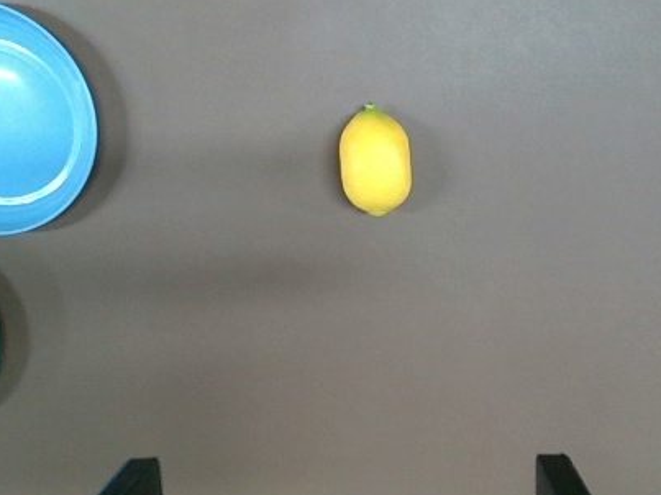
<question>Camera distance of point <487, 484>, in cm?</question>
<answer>Around 64.1 centimeters.</answer>
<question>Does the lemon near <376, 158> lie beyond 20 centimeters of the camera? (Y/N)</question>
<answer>Y.</answer>
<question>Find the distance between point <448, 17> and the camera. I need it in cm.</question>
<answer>Around 52.8 centimeters.</answer>
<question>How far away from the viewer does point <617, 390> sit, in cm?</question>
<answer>Around 60.3 centimeters.</answer>
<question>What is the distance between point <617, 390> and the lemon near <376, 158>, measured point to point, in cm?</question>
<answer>Around 34.0 centimeters.</answer>
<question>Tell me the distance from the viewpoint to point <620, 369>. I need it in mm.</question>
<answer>Around 597 millimeters.</answer>
